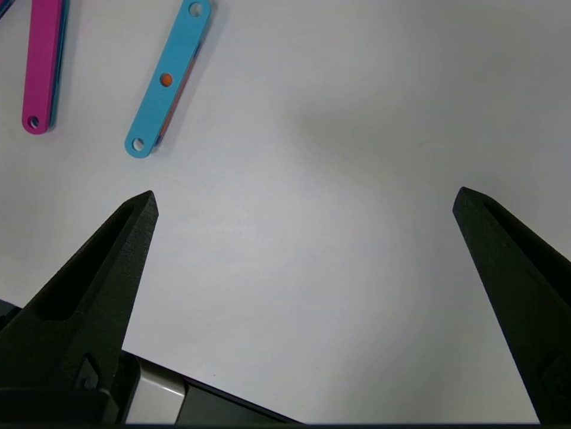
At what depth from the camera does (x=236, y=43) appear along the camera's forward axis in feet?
0.895

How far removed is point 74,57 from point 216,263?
0.187 metres

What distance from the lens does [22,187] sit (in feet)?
1.011

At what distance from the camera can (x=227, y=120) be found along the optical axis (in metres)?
0.283

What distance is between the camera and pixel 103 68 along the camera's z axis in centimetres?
28.4

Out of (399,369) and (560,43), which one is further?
(399,369)

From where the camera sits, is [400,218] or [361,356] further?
[361,356]

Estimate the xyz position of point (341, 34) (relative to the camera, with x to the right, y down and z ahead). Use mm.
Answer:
(38, -122, 266)

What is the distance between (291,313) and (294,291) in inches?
0.73

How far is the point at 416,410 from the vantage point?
311 millimetres

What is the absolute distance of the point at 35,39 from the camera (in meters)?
0.272

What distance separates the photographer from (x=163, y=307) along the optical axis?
0.316 metres

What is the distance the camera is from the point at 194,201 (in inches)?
11.68

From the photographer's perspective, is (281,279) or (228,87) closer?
(228,87)

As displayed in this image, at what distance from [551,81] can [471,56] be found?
0.055 metres

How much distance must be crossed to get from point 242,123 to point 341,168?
0.079 metres

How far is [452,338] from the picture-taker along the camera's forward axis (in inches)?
11.73

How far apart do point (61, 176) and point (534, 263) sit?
0.320 meters

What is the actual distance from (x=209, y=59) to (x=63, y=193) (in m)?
0.157

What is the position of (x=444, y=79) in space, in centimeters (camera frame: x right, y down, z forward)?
(10.8, -9.1, 26.6)

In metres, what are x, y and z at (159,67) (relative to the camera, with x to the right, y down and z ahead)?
(-0.088, -0.102, 0.268)
